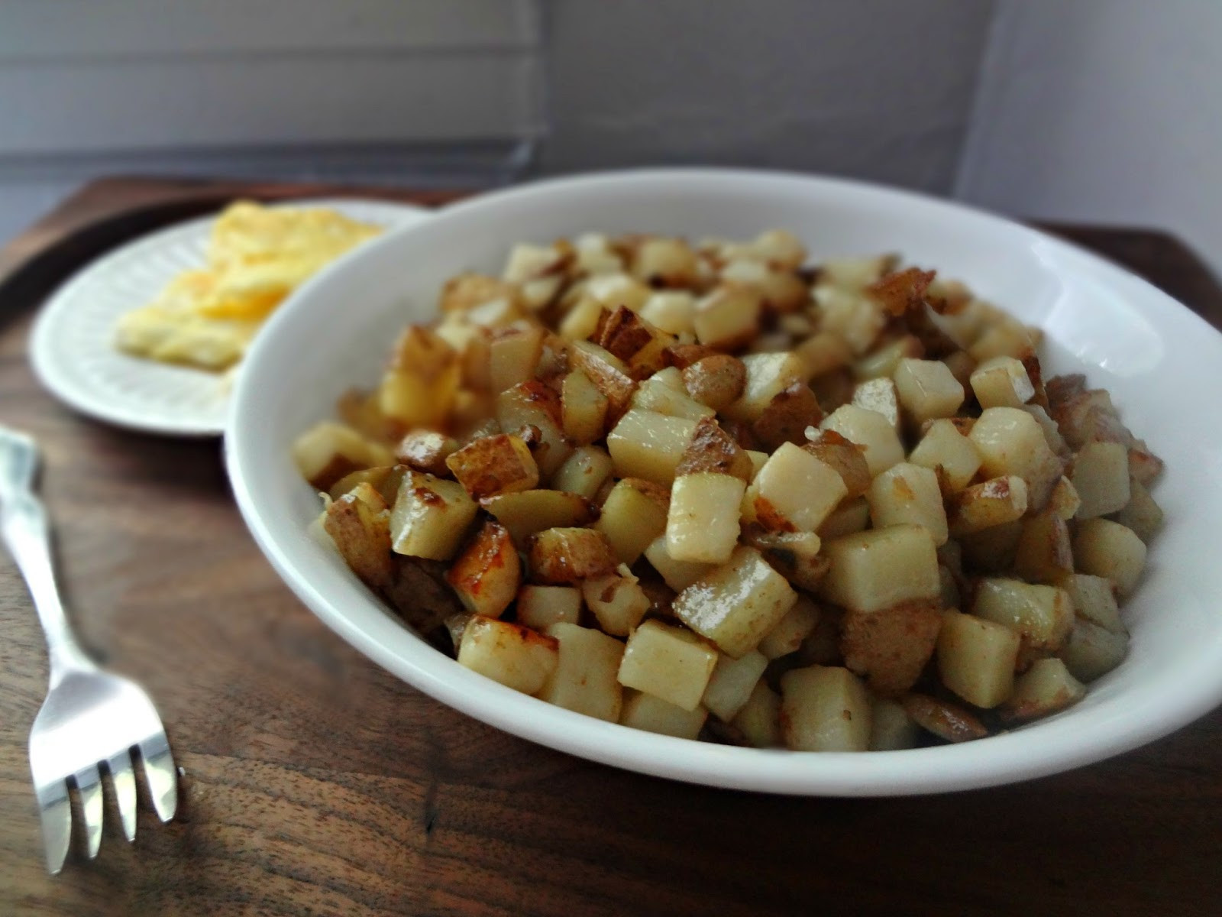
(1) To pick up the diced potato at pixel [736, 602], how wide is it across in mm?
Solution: 17
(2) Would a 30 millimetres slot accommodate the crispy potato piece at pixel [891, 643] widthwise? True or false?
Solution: True.
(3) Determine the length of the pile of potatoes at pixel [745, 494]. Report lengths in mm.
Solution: 182
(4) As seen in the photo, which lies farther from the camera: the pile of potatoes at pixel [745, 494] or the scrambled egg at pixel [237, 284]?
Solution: scrambled egg
